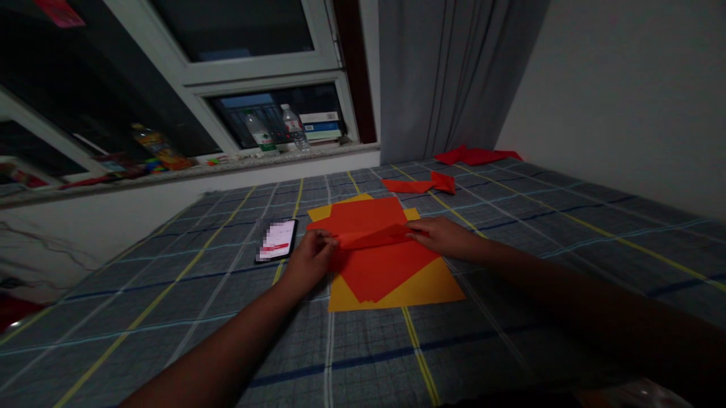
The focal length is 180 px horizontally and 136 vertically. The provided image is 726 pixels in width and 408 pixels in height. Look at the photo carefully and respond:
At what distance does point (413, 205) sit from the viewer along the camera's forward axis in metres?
0.528

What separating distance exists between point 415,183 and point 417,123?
37.4 cm

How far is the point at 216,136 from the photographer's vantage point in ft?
2.548

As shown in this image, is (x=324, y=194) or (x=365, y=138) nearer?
(x=324, y=194)

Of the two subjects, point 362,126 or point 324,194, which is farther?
point 362,126

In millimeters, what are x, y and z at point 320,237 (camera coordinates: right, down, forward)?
(-92, 82, 347)

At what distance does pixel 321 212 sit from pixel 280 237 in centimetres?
14.7

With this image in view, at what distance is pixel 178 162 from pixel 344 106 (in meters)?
0.761

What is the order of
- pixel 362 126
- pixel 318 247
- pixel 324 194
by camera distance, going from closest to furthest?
pixel 318 247
pixel 324 194
pixel 362 126

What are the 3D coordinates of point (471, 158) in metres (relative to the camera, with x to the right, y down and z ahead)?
(0.432, -0.260, 0.763)

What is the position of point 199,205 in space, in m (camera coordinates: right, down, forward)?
(-0.662, 0.005, 0.715)

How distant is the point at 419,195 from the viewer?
0.575 m

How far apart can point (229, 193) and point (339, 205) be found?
563 millimetres

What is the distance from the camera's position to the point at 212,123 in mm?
746

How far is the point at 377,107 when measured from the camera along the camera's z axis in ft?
2.322

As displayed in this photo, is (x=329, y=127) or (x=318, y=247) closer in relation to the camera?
(x=318, y=247)

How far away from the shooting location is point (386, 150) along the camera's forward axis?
83.3 centimetres

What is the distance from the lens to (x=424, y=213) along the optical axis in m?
0.482

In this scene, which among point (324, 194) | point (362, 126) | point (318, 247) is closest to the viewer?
point (318, 247)

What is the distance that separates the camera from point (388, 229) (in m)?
0.346

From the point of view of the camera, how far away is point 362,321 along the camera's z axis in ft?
0.856

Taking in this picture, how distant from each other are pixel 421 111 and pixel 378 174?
1.161 ft

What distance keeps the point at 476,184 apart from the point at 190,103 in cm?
110.2
